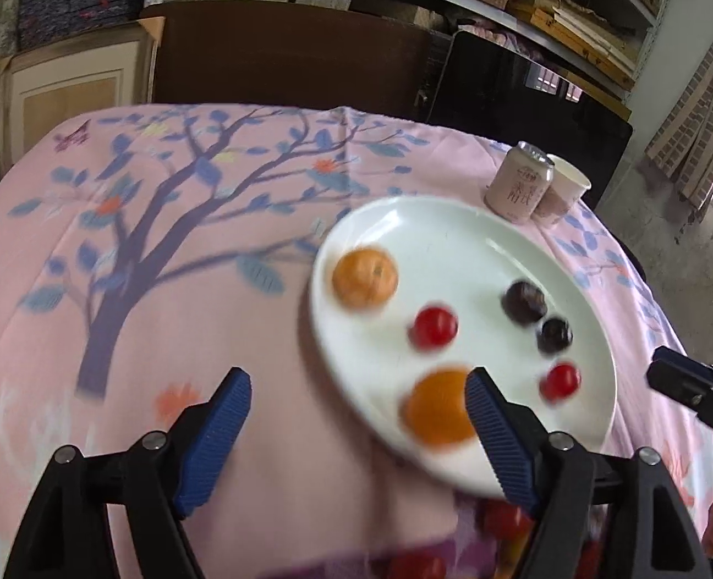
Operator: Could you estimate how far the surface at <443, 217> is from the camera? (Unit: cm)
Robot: 30.4
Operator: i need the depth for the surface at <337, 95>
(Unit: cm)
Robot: 92.6
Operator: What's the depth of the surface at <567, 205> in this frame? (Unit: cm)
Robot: 37.3
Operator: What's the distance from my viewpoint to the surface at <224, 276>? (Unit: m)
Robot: 0.227
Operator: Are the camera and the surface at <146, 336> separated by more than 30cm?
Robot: No.
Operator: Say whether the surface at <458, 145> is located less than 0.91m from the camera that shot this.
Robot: Yes.
